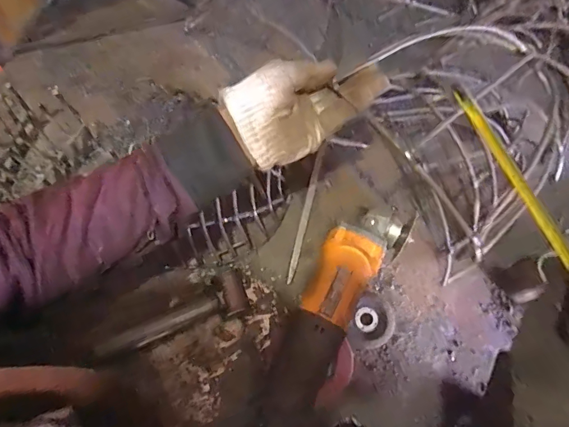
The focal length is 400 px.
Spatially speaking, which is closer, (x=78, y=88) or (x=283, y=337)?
(x=283, y=337)

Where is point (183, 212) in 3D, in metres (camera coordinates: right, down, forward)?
(-0.089, -0.001, 0.355)

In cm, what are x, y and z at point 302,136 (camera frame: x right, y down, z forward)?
(1.7, -7.0, 36.5)

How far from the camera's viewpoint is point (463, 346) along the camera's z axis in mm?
484

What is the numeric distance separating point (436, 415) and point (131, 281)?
1.281 ft

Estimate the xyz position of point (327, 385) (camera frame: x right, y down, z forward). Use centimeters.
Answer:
(4.9, 19.5, 45.8)

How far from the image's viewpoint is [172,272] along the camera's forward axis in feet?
1.662

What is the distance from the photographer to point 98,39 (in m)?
0.616

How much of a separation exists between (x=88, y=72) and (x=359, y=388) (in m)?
0.562

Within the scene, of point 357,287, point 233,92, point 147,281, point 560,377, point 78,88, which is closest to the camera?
point 560,377

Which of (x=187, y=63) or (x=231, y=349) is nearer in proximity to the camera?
(x=231, y=349)

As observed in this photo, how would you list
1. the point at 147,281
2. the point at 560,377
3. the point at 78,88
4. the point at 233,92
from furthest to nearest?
the point at 78,88
the point at 147,281
the point at 233,92
the point at 560,377

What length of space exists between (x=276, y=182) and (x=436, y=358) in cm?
28.3

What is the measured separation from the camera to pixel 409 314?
0.496 meters

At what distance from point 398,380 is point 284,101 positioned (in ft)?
1.111

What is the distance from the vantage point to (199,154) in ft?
1.120

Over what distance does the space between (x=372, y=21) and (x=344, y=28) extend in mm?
45

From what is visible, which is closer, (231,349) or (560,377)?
(560,377)

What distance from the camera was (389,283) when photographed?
509 mm

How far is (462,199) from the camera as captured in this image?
21.31 inches

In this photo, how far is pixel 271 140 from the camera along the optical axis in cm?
35.1

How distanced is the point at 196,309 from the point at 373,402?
0.751 ft

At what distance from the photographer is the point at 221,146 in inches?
13.53
